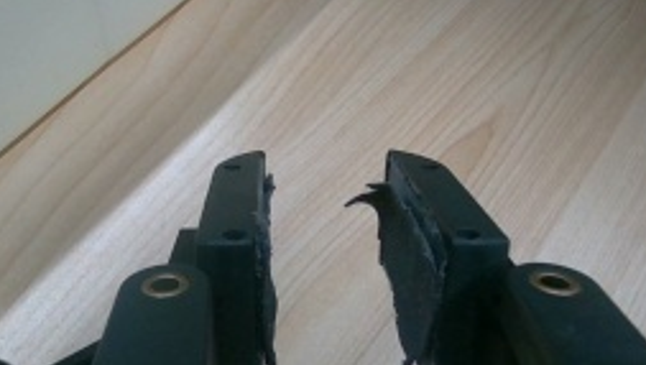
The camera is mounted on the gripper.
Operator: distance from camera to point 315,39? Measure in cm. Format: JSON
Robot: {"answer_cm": 22.2}
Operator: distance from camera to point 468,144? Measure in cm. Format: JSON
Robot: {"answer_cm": 20.8}
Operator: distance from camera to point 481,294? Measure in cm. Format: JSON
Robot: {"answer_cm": 8.2}
